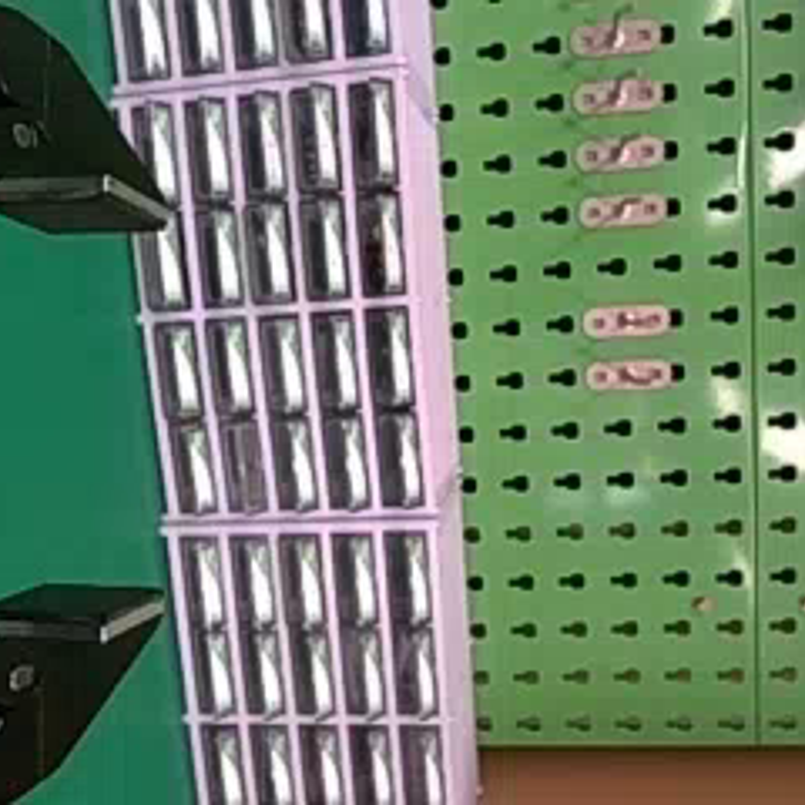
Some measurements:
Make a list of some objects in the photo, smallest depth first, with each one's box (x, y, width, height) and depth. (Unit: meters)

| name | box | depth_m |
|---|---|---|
| shiny metal part | [299, 198, 50, 101] | 0.535 |
| shiny metal part | [248, 205, 47, 100] | 0.537 |
| shiny metal part | [369, 309, 47, 100] | 0.543 |
| shiny metal part | [262, 319, 43, 97] | 0.549 |
| shiny metal part | [211, 322, 44, 94] | 0.552 |
| purple plastic tray | [111, 0, 365, 805] | 0.556 |
| shiny metal part | [275, 419, 44, 91] | 0.557 |
| shiny metal part | [158, 325, 43, 94] | 0.558 |
| shiny metal part | [174, 429, 44, 84] | 0.566 |

